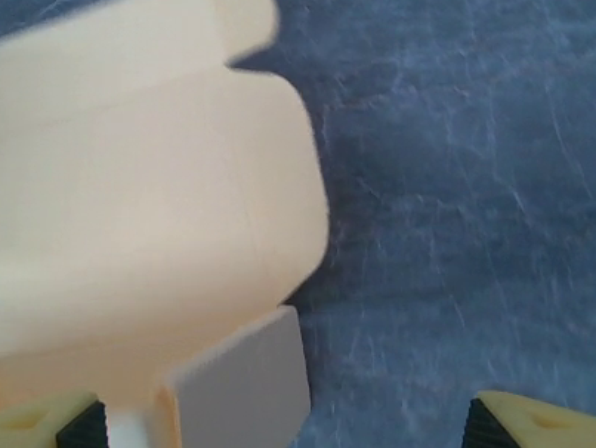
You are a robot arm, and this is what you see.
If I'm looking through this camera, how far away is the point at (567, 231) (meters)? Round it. 0.21 meters
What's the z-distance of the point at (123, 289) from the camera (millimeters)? 251 millimeters
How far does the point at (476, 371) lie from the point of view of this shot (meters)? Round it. 0.21 meters
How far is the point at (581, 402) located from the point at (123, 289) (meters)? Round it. 0.18 meters
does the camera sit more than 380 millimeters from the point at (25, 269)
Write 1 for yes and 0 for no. 0
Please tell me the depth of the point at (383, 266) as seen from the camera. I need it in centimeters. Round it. 23 centimeters
